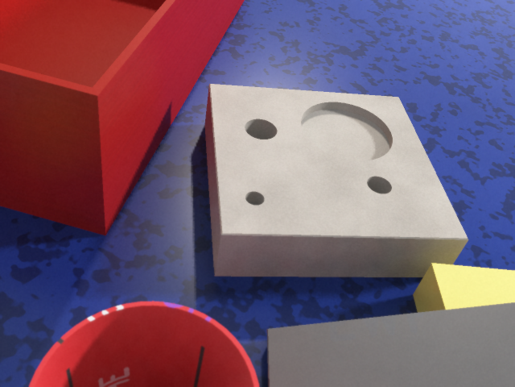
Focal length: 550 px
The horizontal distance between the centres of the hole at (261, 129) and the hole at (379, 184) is 0.062 m.
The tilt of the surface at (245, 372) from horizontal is 88 deg.
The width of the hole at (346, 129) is 0.047 m.
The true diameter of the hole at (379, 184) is 0.011 m.
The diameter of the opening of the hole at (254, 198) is 0.008 m.
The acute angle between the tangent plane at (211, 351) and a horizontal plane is 89 deg.
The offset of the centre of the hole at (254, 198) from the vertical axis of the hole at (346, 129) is 0.072 m.
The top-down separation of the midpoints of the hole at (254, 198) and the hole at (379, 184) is 0.059 m.
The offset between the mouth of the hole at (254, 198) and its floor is 0.007 m.
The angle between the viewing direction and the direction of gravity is 46 deg.
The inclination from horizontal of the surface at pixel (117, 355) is 88 deg.
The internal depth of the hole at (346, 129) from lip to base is 0.005 m.
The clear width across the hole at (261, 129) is 0.016 m.
